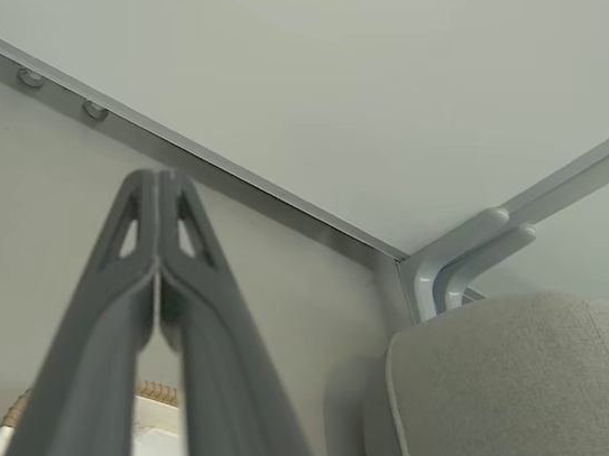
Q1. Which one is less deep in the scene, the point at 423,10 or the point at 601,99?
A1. The point at 423,10

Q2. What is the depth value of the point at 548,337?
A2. 613 millimeters

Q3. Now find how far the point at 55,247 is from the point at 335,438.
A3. 427 millimeters

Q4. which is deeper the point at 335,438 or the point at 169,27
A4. The point at 335,438

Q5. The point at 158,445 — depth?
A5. 452 millimeters

